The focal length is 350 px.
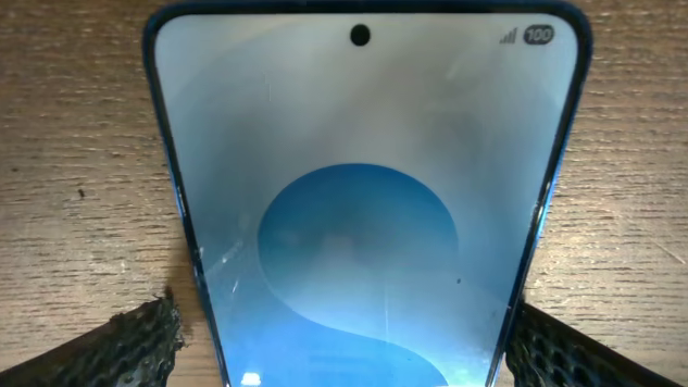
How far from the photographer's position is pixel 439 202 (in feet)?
0.233

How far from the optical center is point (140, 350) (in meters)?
0.076

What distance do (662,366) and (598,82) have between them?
0.092m

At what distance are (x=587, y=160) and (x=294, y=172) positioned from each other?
2.48 inches

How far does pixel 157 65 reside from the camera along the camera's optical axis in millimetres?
62

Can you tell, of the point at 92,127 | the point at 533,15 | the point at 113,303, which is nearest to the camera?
the point at 533,15

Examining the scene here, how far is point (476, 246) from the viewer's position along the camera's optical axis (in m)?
0.076

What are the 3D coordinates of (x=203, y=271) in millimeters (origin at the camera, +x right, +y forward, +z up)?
(-32, 82, -18)

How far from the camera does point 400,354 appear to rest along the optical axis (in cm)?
9.1

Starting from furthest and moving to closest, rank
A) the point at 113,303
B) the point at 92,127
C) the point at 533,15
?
the point at 113,303 → the point at 92,127 → the point at 533,15

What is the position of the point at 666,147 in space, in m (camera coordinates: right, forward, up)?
(0.069, 0.074, 0.010)

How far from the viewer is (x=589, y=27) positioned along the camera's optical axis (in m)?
0.064

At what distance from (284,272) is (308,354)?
1.08 inches

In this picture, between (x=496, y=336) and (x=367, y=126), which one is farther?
(x=496, y=336)

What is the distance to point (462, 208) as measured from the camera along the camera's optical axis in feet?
0.235

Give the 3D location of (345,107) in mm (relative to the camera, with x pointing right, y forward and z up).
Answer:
(0, 63, 15)

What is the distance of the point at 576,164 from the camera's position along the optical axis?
0.076 m

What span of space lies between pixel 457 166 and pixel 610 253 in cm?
5.2

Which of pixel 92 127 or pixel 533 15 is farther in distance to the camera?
pixel 92 127

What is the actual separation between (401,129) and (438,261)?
31 millimetres

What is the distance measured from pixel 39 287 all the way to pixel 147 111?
0.214 ft

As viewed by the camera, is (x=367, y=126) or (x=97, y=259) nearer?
(x=367, y=126)

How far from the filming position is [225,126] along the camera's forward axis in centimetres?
6.5
